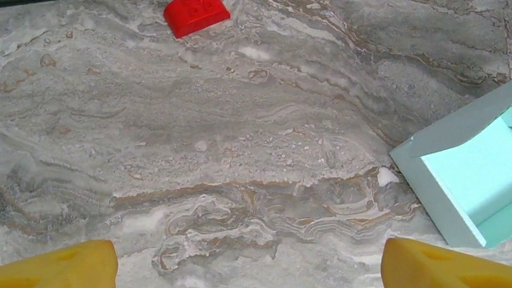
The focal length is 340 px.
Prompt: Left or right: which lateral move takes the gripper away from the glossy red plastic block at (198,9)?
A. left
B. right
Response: B.

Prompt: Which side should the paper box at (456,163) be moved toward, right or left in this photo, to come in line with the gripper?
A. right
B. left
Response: B.

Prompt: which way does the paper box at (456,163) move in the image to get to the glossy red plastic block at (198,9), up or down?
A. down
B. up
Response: B.

